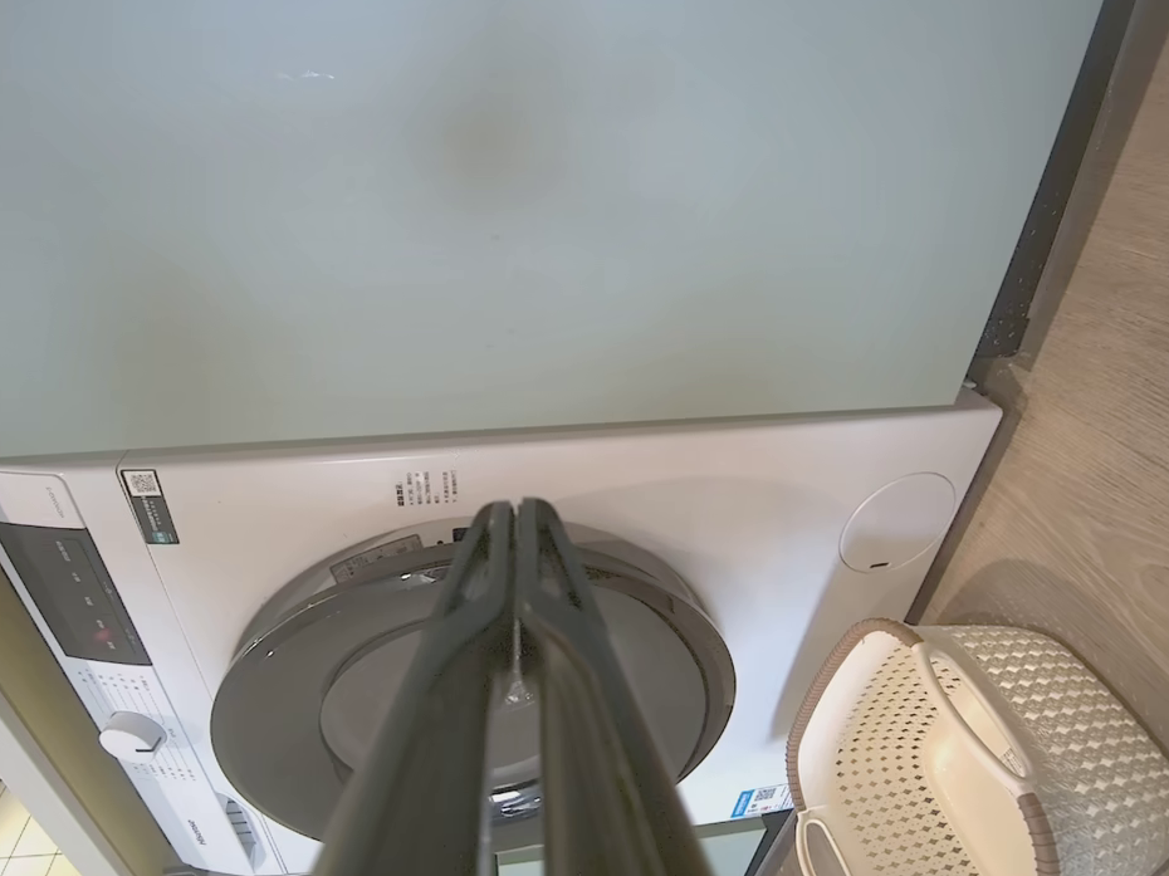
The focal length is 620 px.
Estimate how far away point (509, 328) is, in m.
0.40
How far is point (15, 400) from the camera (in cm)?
37.4
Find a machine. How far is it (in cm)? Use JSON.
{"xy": [699, 492], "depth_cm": 48.0}
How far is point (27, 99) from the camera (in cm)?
30.0
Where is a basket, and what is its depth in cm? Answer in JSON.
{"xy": [1077, 744], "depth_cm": 37.7}
